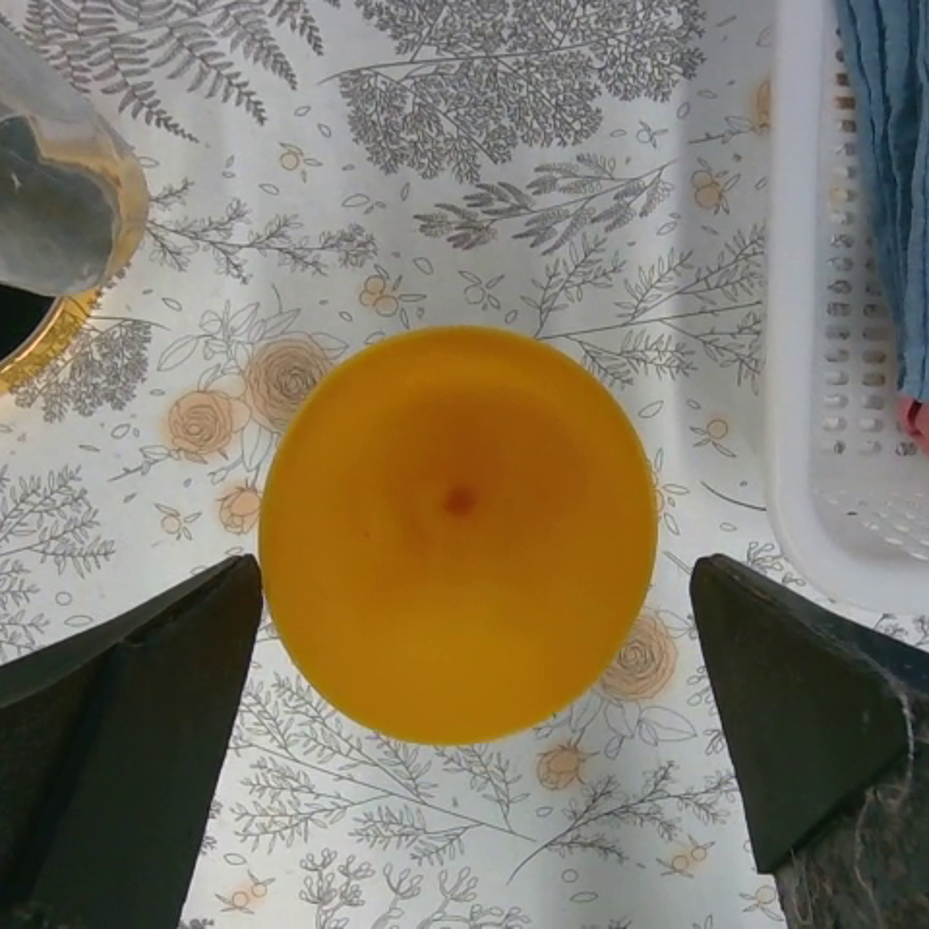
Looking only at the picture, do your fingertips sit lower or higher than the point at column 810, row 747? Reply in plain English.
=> In the picture, the fingertips appear higher than the point at column 810, row 747.
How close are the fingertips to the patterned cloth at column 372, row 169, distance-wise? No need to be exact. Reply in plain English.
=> Estimated at 224 mm.
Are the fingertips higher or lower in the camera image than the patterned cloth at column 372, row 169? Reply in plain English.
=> In the camera image, the fingertips appear lower than the patterned cloth at column 372, row 169.
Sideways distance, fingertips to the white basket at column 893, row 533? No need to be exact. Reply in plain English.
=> Something like 137 mm to the right.
